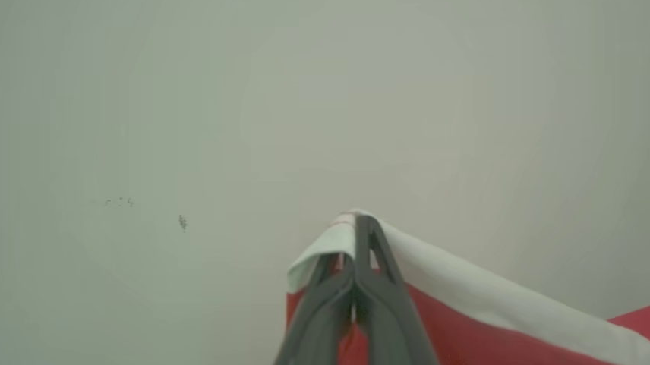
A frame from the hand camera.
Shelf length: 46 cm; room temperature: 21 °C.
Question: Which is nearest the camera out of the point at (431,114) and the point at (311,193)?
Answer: the point at (311,193)

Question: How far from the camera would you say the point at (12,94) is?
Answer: ~20.9 centimetres

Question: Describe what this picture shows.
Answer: A gripper is pinching a piece of red and white cloth in front of a plain, pale background.

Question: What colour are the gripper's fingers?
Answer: The gripper's fingers are dark grey.

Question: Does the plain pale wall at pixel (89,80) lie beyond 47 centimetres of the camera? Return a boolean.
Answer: false

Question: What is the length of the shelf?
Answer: 46 cm

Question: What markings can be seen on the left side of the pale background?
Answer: There are a few small dark specks and a small dark smudge.

